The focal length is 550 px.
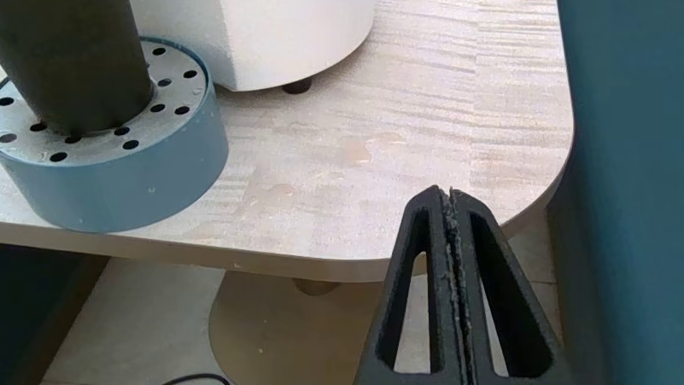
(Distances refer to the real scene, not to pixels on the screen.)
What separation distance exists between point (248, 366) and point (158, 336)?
0.188 m

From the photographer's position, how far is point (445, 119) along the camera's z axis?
347 millimetres

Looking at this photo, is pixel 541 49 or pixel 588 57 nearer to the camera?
pixel 541 49

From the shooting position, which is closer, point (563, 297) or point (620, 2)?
point (563, 297)

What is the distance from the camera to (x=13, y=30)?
259mm

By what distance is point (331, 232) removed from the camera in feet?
0.956

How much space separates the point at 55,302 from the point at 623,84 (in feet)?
3.334

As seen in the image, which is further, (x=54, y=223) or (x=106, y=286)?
(x=106, y=286)

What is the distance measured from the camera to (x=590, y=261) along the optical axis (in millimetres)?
664

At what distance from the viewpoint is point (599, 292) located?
24.40 inches

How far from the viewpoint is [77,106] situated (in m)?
0.289

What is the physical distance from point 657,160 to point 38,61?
0.715 metres

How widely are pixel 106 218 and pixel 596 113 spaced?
2.310 feet

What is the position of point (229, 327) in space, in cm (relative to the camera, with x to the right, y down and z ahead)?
(-20.5, 24.9, 101.0)

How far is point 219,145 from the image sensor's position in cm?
33.2

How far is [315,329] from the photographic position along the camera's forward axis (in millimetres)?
986

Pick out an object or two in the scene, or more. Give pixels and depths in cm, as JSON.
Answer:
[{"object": "cup", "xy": [47, 25], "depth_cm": 25.8}]

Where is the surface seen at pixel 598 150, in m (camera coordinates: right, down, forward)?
(0.356, -0.058, 0.735)
